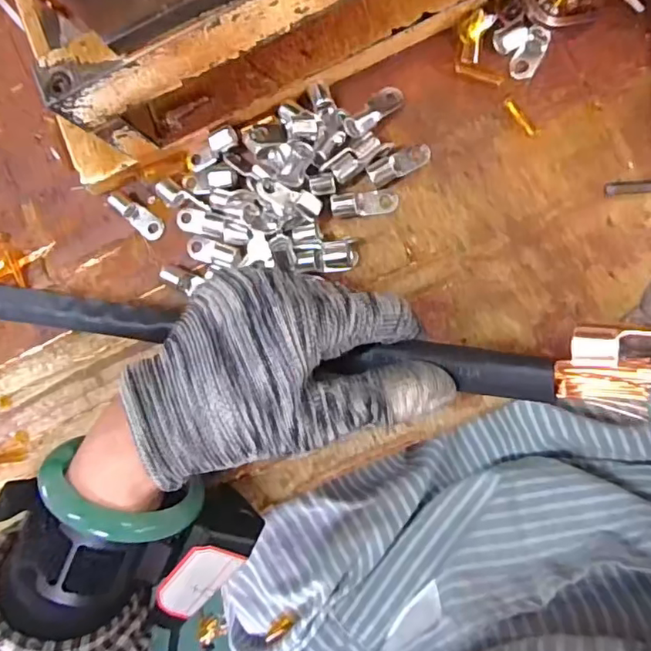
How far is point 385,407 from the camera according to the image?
8.02 inches

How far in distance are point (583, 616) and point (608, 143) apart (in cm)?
25.5

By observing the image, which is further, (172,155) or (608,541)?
(608,541)

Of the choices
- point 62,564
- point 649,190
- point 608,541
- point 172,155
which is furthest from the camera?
point 608,541

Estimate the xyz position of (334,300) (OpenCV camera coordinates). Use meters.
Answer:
(0.003, -0.009, 0.206)

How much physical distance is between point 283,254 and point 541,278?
12.3cm

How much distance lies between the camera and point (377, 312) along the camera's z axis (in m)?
0.208

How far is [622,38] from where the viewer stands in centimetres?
25.9

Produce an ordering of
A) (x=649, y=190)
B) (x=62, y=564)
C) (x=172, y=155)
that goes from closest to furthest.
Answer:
1. (x=62, y=564)
2. (x=649, y=190)
3. (x=172, y=155)

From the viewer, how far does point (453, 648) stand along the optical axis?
32.2 centimetres

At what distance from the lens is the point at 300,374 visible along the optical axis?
0.672ft

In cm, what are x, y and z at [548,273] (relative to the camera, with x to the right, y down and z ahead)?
(10.5, -2.5, 26.2)

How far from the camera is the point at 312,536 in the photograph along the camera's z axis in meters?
0.388

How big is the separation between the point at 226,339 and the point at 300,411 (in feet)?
0.125

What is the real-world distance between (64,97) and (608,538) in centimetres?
38.0

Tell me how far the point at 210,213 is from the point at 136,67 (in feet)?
0.264

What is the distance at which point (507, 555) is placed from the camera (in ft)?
1.155

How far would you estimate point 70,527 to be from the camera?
0.732 ft

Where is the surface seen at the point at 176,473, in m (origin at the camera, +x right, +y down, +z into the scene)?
(-0.058, 0.058, 0.217)

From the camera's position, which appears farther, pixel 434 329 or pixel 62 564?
pixel 434 329

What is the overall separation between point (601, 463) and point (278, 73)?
0.347m

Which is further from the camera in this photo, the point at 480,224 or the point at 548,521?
the point at 548,521

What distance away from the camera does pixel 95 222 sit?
30.2 cm
